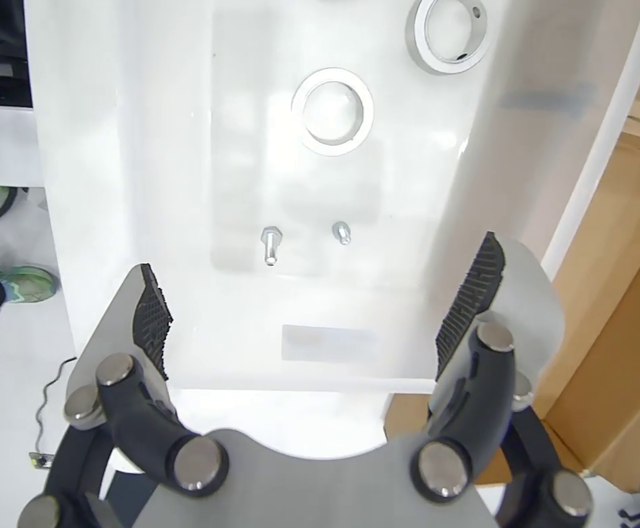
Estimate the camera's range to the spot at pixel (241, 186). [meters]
~0.217 meters
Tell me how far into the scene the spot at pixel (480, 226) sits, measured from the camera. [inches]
~8.1 inches
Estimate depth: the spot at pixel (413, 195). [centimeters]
~23.1 centimeters
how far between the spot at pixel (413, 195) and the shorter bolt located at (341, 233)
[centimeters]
~6.0 centimeters
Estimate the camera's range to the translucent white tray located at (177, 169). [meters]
~0.207 meters
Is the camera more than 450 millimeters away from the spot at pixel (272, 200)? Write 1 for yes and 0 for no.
0
